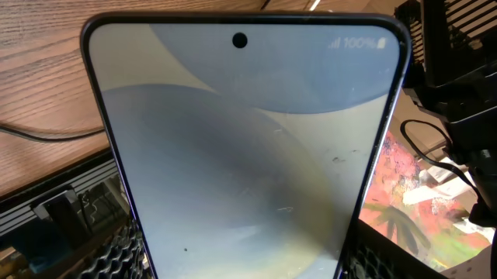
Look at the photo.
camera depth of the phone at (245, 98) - 6.8 cm
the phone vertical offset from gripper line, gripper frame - Up by 5.2 cm
